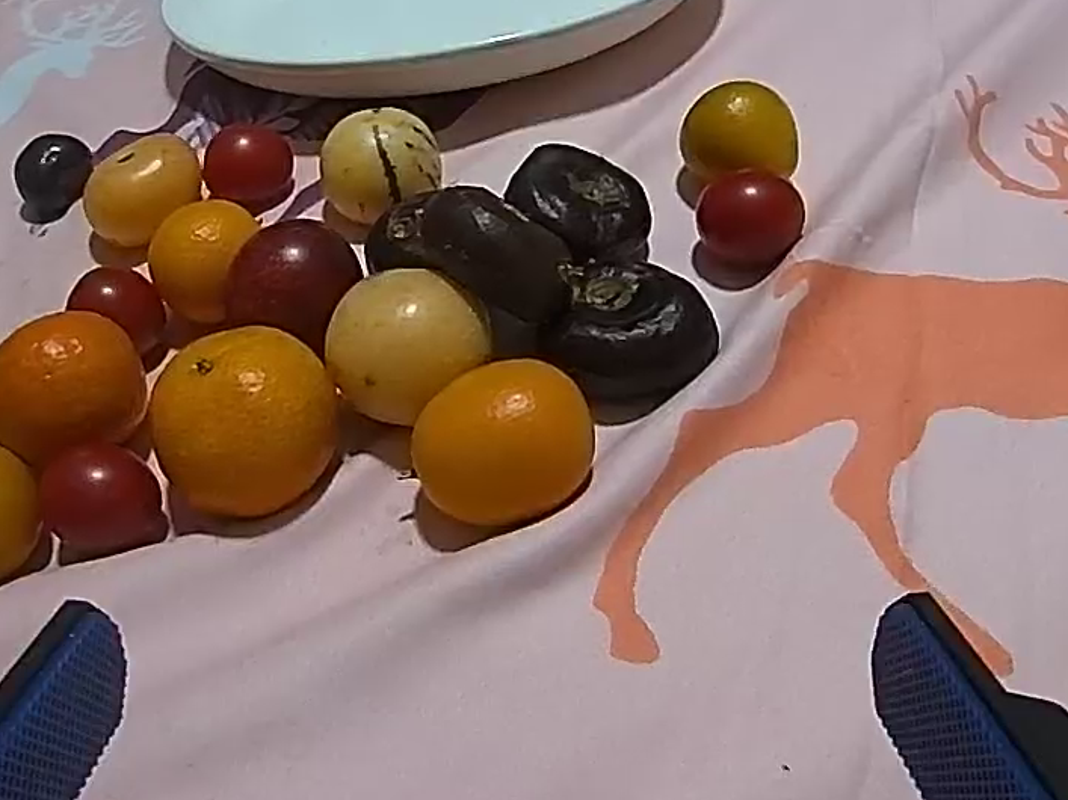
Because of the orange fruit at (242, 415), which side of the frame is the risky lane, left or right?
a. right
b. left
b.
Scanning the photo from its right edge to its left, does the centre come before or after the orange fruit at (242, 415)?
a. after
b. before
b.
